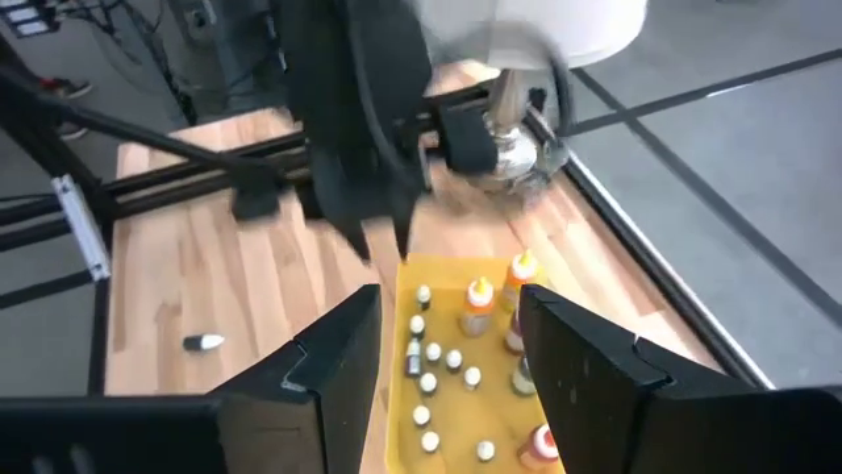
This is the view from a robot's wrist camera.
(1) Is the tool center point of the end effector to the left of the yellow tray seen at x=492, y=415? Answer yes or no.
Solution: Yes.
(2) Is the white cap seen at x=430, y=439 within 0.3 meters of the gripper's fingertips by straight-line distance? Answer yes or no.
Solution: No.
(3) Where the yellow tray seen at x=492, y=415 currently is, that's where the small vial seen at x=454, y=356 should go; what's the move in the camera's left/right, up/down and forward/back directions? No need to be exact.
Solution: 0.04 meters right; 0.07 meters down; 0.00 meters back.
